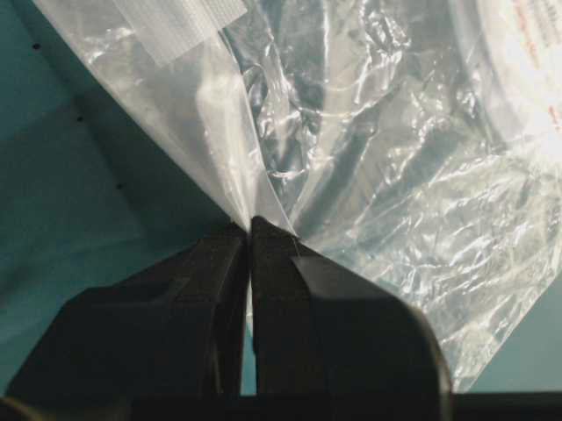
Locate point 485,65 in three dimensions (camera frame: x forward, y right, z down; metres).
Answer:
(0.215, 0.083, -0.055)

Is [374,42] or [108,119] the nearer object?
[108,119]

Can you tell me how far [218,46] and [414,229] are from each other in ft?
0.31

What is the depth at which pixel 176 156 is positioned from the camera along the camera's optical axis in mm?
164

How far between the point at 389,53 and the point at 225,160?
0.07 meters

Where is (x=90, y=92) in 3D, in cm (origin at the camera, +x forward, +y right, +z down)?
(14.3, -4.6, -2.9)

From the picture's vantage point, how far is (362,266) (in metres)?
0.19

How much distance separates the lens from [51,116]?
13.5cm

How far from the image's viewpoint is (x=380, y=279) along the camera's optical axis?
193mm

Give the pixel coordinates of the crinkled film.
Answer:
[351,132]

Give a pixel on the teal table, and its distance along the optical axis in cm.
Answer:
[80, 175], 14.0 cm

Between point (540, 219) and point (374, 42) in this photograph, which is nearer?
point (374, 42)

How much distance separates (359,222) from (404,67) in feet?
0.19

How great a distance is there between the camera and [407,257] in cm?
19.8

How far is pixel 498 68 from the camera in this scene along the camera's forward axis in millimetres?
220

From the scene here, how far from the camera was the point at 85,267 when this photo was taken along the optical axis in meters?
0.14

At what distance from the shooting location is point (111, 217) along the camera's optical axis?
0.473ft

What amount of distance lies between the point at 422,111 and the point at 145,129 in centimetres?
9.9

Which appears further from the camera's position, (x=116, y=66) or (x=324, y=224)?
(x=324, y=224)
